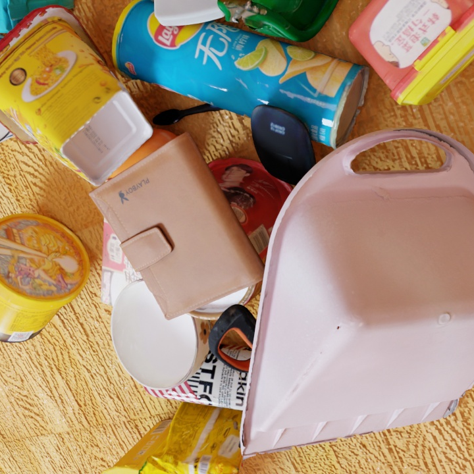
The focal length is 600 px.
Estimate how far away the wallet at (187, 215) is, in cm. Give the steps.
Opposite edges: (139, 161), (222, 299)
Physical span ≈ 13.2 cm
Span in the image = √((222 − 139)² + (299 − 161)²) = 161 px
Distance from the camera = focal length × physical span / span in the image = 600 × 13.2 / 161 = 49.2 cm
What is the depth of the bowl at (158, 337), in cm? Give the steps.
Opposite edges: (111, 310), (200, 366)
Physical span ≈ 10.9 cm
Span in the image = √((200 − 111)² + (366 − 310)²) = 105 px
Distance from the camera = focal length × physical span / span in the image = 600 × 10.9 / 105 = 62.3 cm
